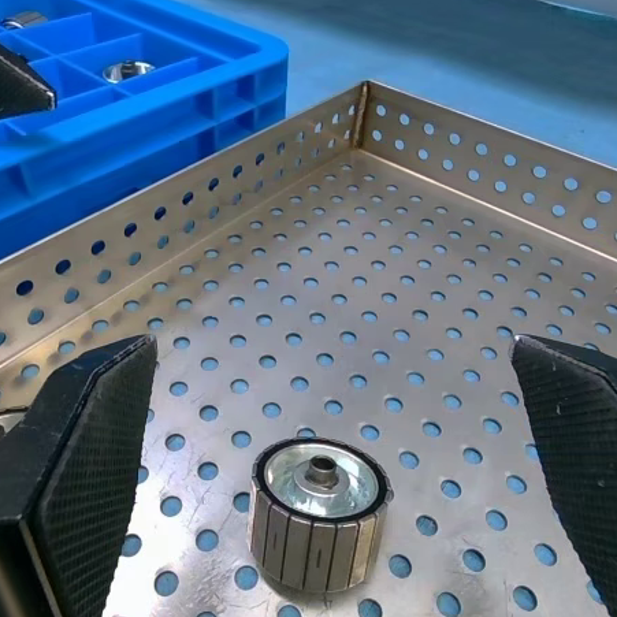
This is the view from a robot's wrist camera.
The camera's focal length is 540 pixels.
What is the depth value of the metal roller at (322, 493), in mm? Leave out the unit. 136
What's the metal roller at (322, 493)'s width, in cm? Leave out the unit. 3.3
